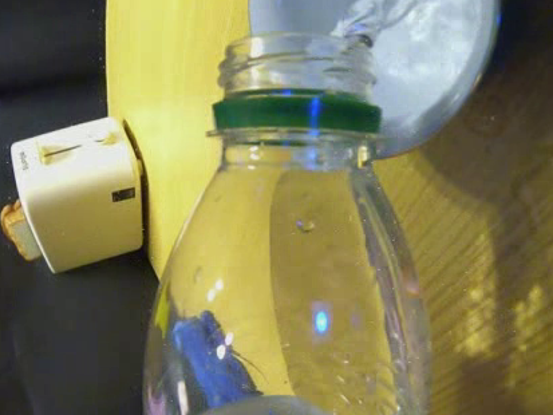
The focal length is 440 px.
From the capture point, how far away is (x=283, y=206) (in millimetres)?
71

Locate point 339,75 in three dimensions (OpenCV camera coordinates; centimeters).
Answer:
(1.1, -2.7, 7.3)

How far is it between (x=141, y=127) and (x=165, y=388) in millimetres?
459

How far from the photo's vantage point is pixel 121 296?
550mm

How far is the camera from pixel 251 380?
0.214ft

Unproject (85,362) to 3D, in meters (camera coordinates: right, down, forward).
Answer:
(-0.234, 0.210, 0.453)

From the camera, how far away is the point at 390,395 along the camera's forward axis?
0.068m

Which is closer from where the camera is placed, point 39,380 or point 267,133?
point 267,133

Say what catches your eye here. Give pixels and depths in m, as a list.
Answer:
- bottle [285, 327]: 0.066 m

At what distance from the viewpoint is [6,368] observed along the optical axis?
40.5 cm

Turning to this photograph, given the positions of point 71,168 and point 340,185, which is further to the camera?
point 71,168

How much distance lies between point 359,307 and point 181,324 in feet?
0.100

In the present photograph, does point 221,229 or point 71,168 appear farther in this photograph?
point 71,168

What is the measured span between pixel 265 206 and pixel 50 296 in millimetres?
552

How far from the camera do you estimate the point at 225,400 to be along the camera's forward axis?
6.6 cm

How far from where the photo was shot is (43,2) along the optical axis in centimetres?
60.8

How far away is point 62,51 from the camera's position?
2.137 ft
